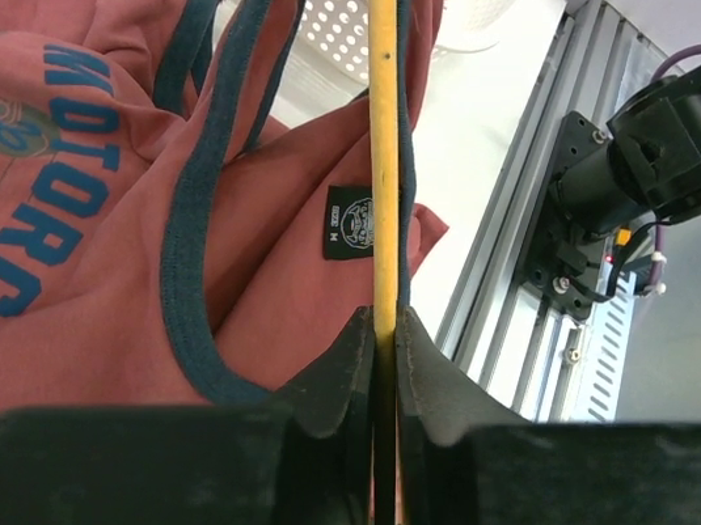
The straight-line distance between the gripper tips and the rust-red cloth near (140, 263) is 12.5 cm.
